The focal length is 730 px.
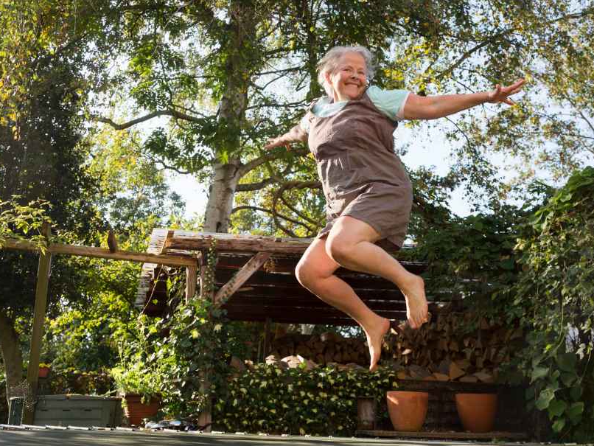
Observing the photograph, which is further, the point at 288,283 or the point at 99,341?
the point at 99,341

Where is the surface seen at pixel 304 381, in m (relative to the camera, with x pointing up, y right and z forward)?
(-1.58, 0.07, 7.31)

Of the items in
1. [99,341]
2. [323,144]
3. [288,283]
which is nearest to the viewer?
[323,144]

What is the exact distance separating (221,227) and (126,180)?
767 cm

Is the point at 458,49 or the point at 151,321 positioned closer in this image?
the point at 151,321

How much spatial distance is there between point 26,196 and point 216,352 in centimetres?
789

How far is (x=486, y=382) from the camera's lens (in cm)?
746

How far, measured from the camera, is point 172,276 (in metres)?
8.95

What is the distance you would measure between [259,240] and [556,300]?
2.78 meters

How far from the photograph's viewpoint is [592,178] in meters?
5.38

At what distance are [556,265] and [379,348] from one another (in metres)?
3.14

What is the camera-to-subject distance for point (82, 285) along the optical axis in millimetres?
14316

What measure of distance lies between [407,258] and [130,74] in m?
6.64

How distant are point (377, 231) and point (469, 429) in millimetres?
5197

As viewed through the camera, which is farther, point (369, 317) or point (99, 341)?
point (99, 341)

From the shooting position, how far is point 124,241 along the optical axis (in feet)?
58.9

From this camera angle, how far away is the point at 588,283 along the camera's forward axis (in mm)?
5186

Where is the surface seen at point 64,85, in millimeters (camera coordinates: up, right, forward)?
(2141, -3629, 11640)

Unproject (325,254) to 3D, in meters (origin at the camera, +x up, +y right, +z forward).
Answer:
(-0.12, 0.11, 2.88)

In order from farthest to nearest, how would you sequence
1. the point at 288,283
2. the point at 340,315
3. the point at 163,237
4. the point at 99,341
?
1. the point at 99,341
2. the point at 340,315
3. the point at 288,283
4. the point at 163,237

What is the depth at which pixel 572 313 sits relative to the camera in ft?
17.9

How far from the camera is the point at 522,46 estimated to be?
38.6 ft

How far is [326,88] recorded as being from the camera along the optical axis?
3.18 metres
